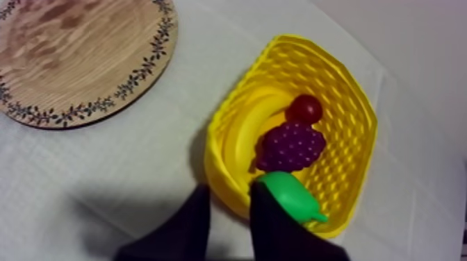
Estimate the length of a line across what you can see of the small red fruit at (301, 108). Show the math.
Actual size ≈ 4.9 cm
Opposite edges: (289, 105), (322, 113)
Size in the image = √((322 - 289)² + (113 - 105)²) = 34 px
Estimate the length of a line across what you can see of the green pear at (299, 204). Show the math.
Actual size ≈ 7.8 cm
Opposite edges: (271, 172), (315, 222)
Size in the image = √((315 - 271)² + (222 - 172)²) = 67 px
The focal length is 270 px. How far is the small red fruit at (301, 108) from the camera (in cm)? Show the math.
Distance from the camera = focal length · actual size / size in the image = 270 · 4.9 / 34 = 38.9 cm
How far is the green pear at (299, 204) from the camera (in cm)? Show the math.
Distance from the camera = focal length · actual size / size in the image = 270 · 7.8 / 67 = 31.4 cm
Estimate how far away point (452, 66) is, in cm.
47.1
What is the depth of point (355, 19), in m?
0.515
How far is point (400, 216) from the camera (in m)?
0.431
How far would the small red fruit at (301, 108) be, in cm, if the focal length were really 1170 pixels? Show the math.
Distance from the camera = focal length · actual size / size in the image = 1170 · 4.9 / 34 = 168.6 cm
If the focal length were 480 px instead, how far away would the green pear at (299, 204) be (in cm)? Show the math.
Distance from the camera = focal length · actual size / size in the image = 480 · 7.8 / 67 = 55.9 cm
